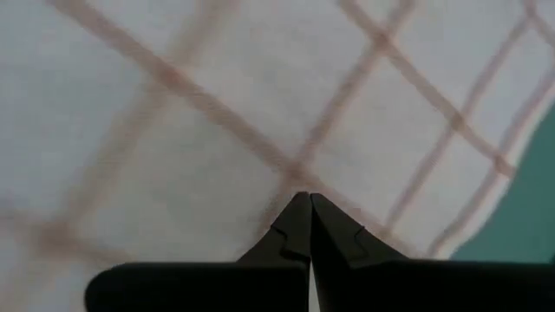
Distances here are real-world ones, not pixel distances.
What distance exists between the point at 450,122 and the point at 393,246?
69 millimetres

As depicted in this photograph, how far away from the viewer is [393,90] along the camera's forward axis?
12.9 cm

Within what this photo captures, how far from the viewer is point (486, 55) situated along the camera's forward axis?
0.141 m

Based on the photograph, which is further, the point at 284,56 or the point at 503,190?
the point at 503,190

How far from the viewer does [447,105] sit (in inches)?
5.47

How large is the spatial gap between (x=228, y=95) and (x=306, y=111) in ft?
0.108

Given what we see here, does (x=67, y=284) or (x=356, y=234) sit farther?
(x=67, y=284)

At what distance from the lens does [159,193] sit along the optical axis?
10.8 centimetres

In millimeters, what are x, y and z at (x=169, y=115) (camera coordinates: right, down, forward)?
(-42, -16, 105)

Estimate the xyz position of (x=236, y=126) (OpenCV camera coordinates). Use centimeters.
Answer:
(-1.8, -1.3, 11.2)

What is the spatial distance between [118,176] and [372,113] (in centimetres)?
10.8

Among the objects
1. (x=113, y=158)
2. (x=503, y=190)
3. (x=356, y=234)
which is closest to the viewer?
(x=356, y=234)

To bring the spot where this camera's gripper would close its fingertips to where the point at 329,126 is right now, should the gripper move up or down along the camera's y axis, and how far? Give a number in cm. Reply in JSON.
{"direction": "up", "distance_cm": 3.2}

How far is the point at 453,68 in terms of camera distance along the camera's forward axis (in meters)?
0.137

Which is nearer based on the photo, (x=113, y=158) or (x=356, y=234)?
(x=356, y=234)

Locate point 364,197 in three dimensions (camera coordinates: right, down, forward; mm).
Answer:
(39, 19, 134)

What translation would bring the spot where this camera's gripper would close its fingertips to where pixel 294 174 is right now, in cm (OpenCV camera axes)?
(-0.5, -1.1, 1.3)

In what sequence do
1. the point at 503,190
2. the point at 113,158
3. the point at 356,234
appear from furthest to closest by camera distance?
the point at 503,190
the point at 113,158
the point at 356,234

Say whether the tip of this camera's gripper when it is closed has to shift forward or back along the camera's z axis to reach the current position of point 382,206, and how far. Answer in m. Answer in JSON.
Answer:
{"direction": "forward", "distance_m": 0.029}

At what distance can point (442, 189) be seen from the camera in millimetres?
147

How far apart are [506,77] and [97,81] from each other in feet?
0.621

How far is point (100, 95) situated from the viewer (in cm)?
9.7

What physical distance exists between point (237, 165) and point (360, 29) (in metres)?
0.078

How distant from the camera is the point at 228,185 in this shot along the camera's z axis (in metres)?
0.115

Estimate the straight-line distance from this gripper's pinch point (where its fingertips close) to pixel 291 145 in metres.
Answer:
0.027

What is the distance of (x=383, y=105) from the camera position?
129mm

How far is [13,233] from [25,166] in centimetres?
2.3
